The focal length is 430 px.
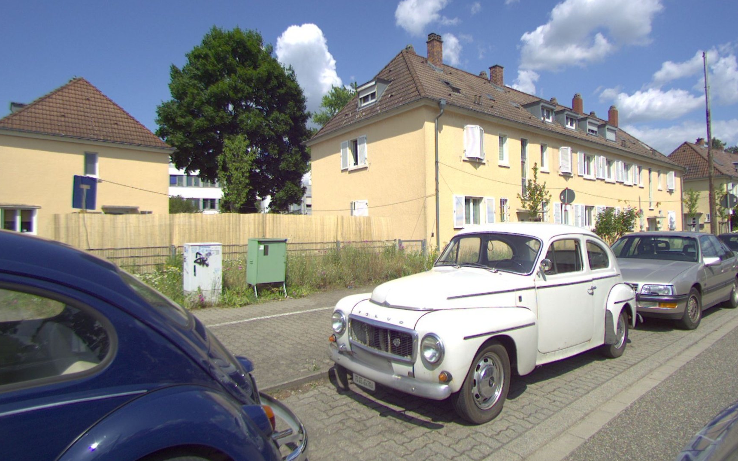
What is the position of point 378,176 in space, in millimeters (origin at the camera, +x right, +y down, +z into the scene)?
(431, -2276, 18765)

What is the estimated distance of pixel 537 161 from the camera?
21.2 metres

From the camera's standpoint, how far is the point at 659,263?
6.76m

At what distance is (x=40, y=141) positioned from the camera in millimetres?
20709

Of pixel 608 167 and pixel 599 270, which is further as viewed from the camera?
pixel 608 167

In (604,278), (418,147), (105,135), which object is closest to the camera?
(604,278)

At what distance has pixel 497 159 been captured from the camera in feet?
62.8

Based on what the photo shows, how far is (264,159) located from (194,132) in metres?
9.63

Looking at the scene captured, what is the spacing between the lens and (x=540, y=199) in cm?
2119

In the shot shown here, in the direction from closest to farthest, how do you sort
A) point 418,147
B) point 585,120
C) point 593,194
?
point 418,147 → point 593,194 → point 585,120

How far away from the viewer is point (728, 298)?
292 inches

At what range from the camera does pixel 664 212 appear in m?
31.3

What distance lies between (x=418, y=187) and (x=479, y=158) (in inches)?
135

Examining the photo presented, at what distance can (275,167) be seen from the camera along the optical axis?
1074 inches

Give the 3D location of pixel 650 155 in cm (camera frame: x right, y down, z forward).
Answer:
(1920, -490, 2901)

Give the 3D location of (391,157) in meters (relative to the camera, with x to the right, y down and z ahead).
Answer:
(0.97, -3.00, 18.07)

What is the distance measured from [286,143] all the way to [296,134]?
3.48m

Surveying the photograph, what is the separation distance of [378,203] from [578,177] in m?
12.3

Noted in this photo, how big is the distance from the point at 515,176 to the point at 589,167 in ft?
28.0

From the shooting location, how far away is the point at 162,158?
2447 centimetres

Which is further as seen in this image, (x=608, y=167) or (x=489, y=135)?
(x=608, y=167)

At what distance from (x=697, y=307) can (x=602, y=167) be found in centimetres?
2148

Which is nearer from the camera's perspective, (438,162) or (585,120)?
(438,162)
